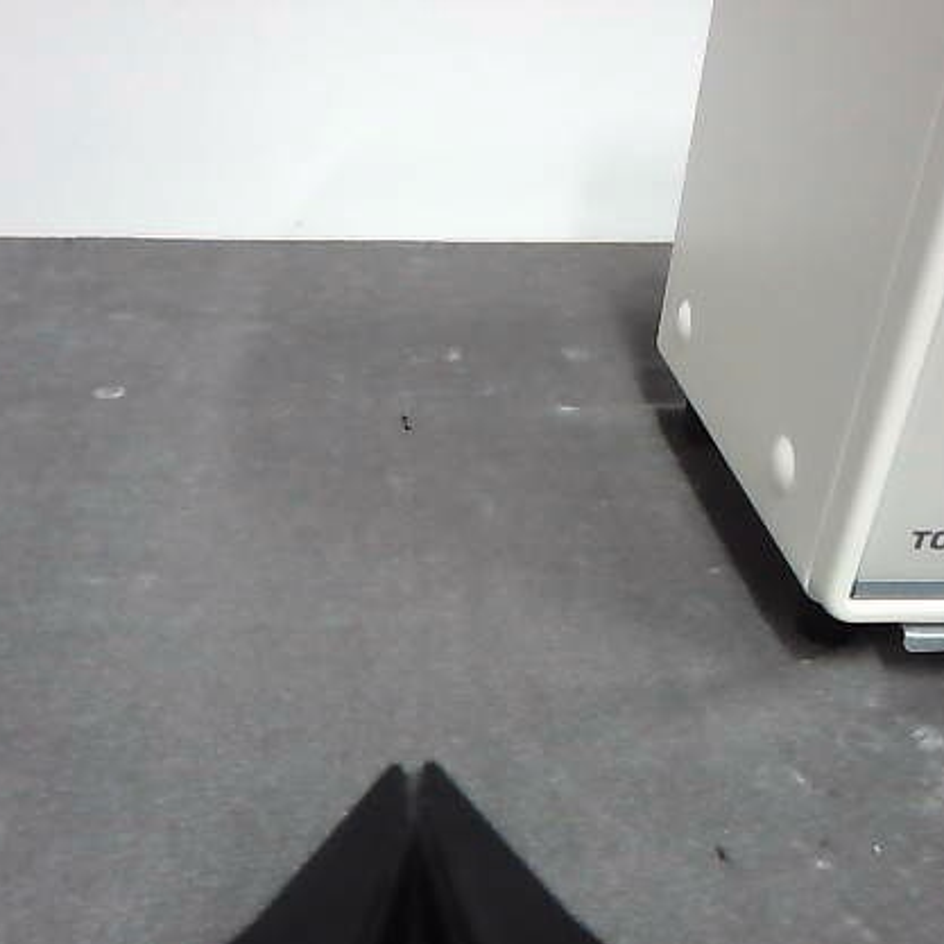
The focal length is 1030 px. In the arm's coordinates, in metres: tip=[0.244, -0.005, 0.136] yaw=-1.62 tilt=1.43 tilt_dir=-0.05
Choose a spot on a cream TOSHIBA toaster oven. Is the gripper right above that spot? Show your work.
Cream TOSHIBA toaster oven: at (893, 315)
Going straight down, the gripper lands: below the picture
Gap right in the picture ≈ 0.121 m
Gap up in the picture ≈ 0.165 m
Picture right, in the arm's axes = (cos(yaw), sin(yaw)) = (cos(-1.62), sin(-1.62)) = (-0.049, -0.999)
Picture up, in the arm's axes = (-sin(yaw), cos(yaw)) = (0.999, -0.049)
Move = gap right · picture right + gap up · picture up = 0.121 · (-0.049, -0.999) + 0.165 · (0.999, -0.049) = (0.159, -0.129) m
New position = tip + move = (0.244, -0.005) + (0.159, -0.129) = (0.403, -0.134) m
Length of the move = √(0.159² + (-0.129)²) = 0.205 m
Lined up (within 0.02 m)? 0.205 ≥ 0.02, so no
